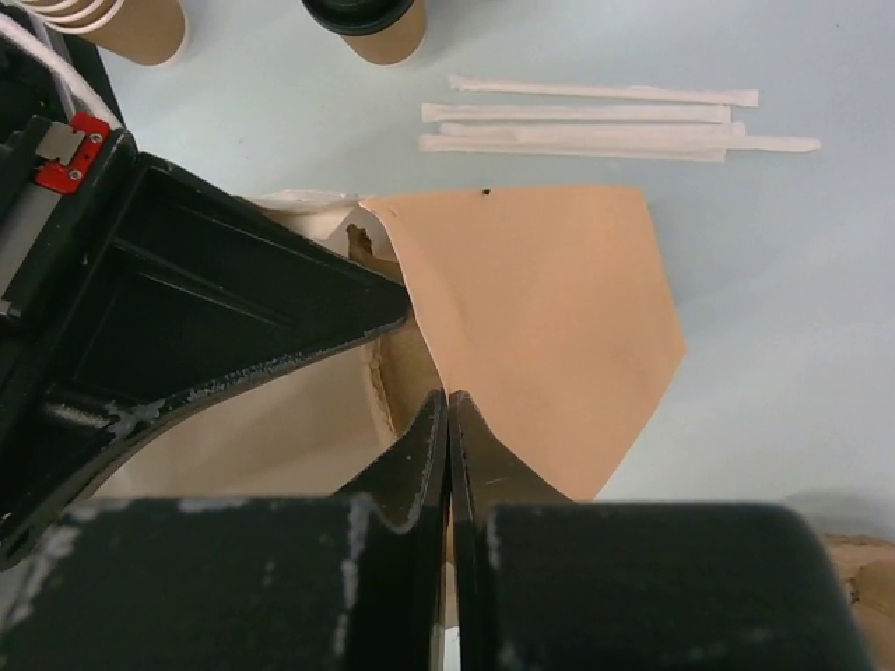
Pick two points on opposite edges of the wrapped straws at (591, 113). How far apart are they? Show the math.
Physical span ≈ 24.4 cm
Opposite edges: (421, 113), (730, 114)
Apparent span = √((730 − 421)² + (114 − 113)²) = 309 px
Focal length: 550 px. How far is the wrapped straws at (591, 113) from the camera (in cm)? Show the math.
Distance from the camera = focal length × physical span / apparent span = 550 × 24.4 / 309 = 43.4 cm
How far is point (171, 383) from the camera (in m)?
0.137
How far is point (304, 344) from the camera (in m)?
0.157
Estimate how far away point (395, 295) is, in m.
0.172
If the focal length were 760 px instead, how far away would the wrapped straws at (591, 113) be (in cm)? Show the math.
Distance from the camera = focal length × physical span / apparent span = 760 × 24.4 / 309 = 60.0 cm
